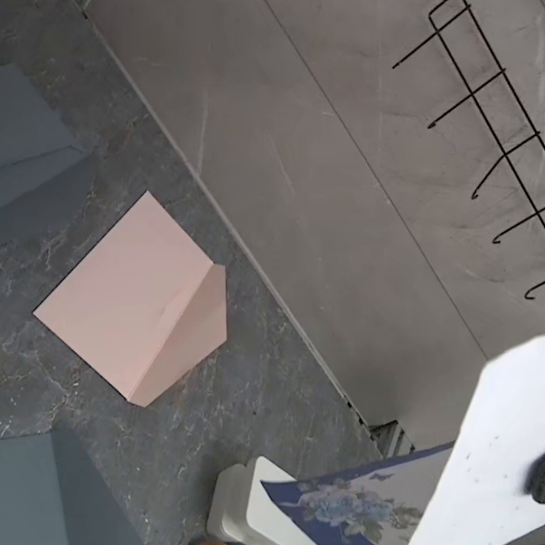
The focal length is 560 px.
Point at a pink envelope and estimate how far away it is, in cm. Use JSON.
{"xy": [137, 306], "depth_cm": 57.1}
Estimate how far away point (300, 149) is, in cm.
76.0
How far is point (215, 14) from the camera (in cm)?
72.5
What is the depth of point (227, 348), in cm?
65.4
